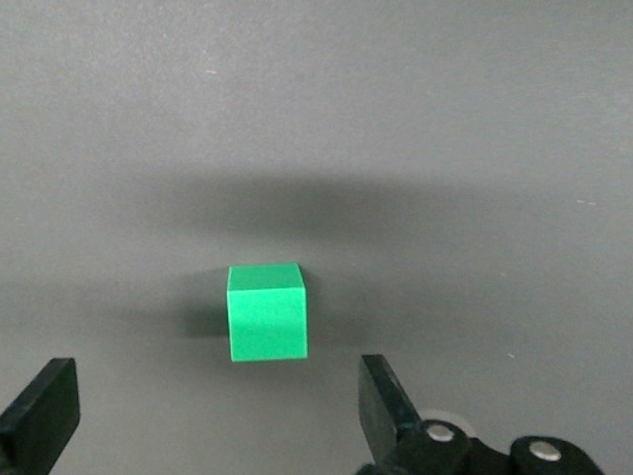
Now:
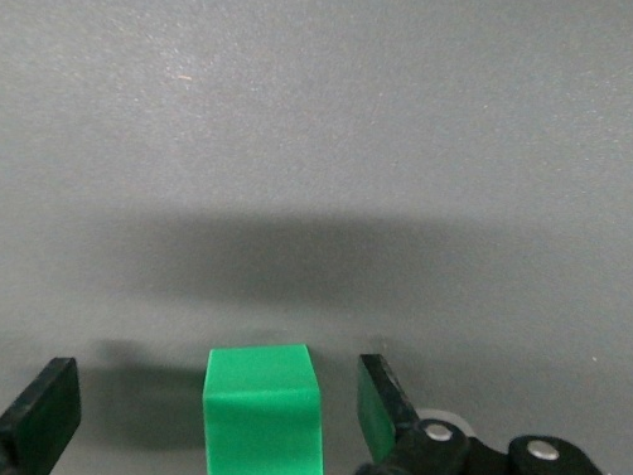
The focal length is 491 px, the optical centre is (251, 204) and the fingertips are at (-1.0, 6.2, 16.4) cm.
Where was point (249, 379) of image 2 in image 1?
[258, 281]
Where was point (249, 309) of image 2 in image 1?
[257, 238]
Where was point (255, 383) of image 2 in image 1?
[262, 284]
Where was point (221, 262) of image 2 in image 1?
[236, 206]
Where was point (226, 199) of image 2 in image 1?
[240, 160]
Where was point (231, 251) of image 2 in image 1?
[244, 198]
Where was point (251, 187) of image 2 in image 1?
[259, 151]
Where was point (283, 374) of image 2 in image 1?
[281, 279]
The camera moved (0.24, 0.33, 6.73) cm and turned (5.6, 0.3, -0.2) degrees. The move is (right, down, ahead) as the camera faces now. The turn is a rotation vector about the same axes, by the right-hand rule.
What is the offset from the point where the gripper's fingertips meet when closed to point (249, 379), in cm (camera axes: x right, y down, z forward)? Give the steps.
In image 1: (258, 281)
Lens distortion: small
Corrected for the turn = (258, 281) rotated by (-5.6, -0.3, 0.2) degrees = (255, 331)
Shift in y = 331 − 379 = -48 px
Pixels from centre = 331 − 204 = 127 px
Depth = (focal length × move down − pixels from centre × move ahead) ÷ shift = (491 × 0.33 − 127 × 6.73) ÷ (-48) = (162.03 − 854.71) ÷ (-48) = -692.68 ÷ (-48) = 14.4 cm
Right of the camera = (x − centre x) × depth ÷ focal length = (249 − 251) × 14.4 ÷ 491 = -0.1 cm
Down from the camera = (y − centre y) × depth ÷ focal length = (379 − 204) × 14.4 ÷ 491 = 5.1 cm
Offset = (right, down, depth) − fingertips = (-0.1, 5.1, 14.4) − (-1.0, 6.2, 16.4) = (0.9, -1.1, -2.0) cm
Between the fingers? maybe
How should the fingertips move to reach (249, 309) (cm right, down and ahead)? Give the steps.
In image 1: (257, 238)
Lens distortion: small
Corrected for the turn = (257, 238) rotated by (-5.6, -0.3, 0.2) degrees = (254, 287)
Shift in y = 287 − 309 = -22 px
Pixels from centre = 287 − 204 = 83 px
Depth = (focal length × move down − pixels from centre × move ahead) ÷ shift = (491 × 0.33 − 83 × 6.73) ÷ (-22) = (162.03 − 558.59) ÷ (-22) = -396.56 ÷ (-22) = 18.0 cm
Right of the camera = (x − centre x) × depth ÷ focal length = (249 − 251) × 18.0 ÷ 491 = -0.1 cm
Down from the camera = (y − centre y) × depth ÷ focal length = (309 − 204) × 18.0 ÷ 491 = 3.8 cm
Offset = (right, down, depth) − fingertips = (-0.1, 3.8, 18.0) − (-1.0, 6.2, 16.4) = (0.9, -2.4, 1.6) cm
Between the fingers? no
